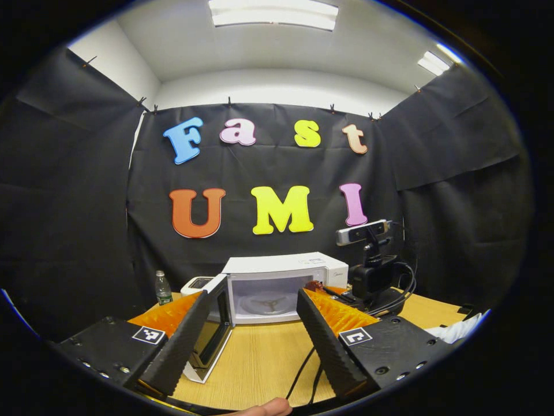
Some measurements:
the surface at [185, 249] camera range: 84.5 cm.
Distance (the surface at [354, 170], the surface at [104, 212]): 146.9 cm.
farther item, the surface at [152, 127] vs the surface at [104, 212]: The surface at [152, 127].
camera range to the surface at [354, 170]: 112.2 cm.
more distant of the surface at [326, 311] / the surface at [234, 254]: The surface at [234, 254].
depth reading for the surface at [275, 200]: 100.3 cm.
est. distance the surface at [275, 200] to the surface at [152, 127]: 97.3 cm.
